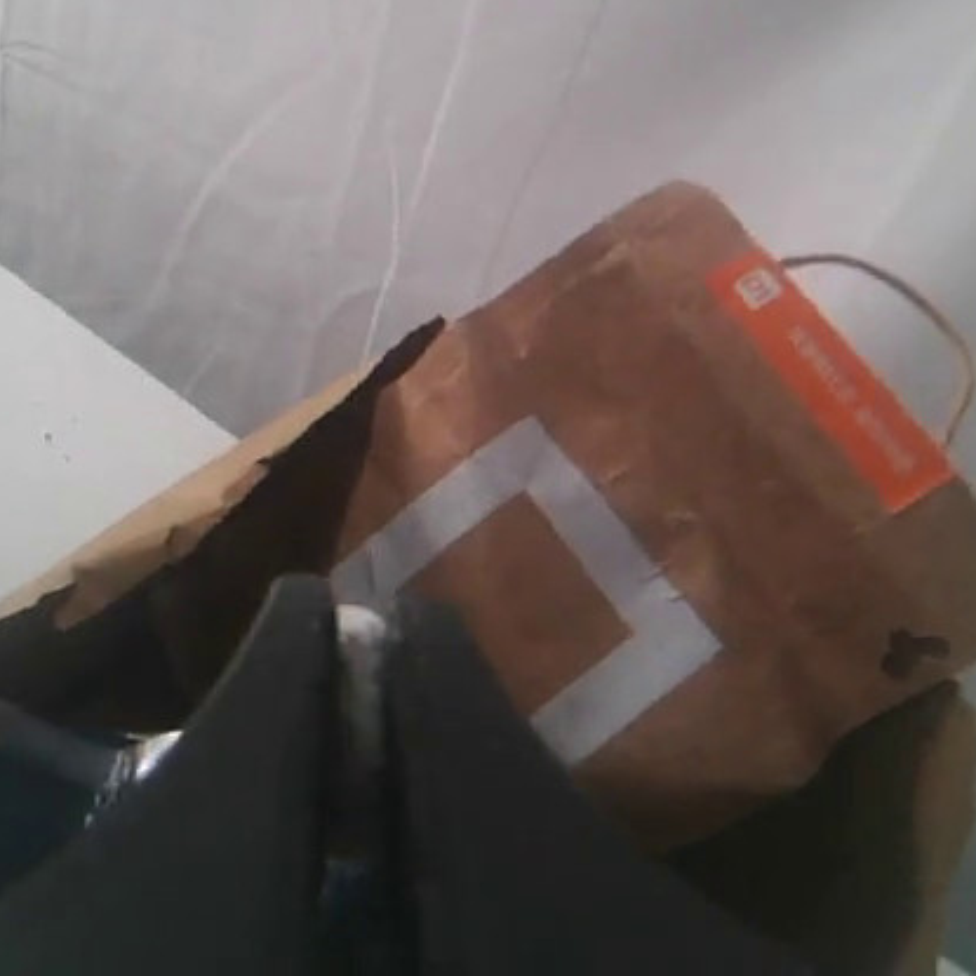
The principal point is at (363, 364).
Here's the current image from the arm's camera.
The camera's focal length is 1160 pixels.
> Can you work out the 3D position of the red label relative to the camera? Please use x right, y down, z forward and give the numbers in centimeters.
(10.1, 0.1, 25.8)
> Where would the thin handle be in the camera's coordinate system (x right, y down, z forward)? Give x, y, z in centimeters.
(22.7, -3.3, 49.8)
